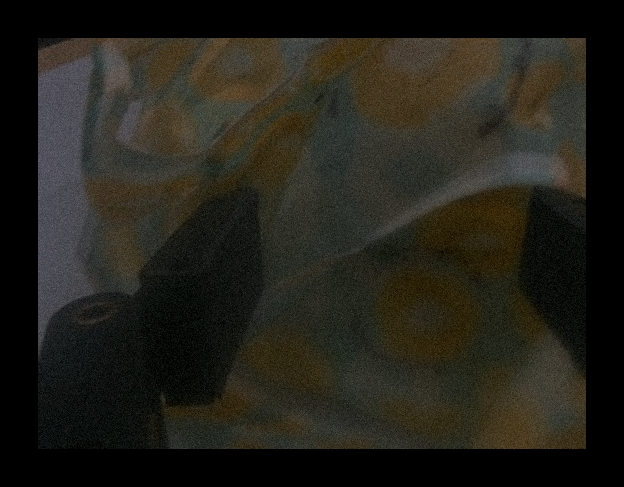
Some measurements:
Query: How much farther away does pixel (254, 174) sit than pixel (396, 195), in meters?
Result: 0.023 meters.
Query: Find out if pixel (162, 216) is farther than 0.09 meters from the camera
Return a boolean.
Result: True
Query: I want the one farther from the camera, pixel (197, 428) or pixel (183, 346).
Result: Pixel (197, 428).
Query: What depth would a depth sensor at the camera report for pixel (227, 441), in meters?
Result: 0.191 meters.
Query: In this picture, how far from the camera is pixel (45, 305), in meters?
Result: 0.245 meters.
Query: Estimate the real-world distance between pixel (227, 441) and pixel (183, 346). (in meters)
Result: 0.128 meters.
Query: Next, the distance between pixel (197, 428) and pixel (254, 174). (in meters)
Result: 0.106 meters.
